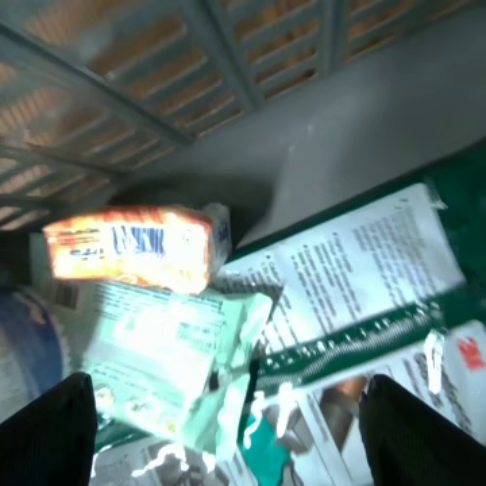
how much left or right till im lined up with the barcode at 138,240 3.5 cm left
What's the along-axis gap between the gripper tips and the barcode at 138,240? 9.3 cm
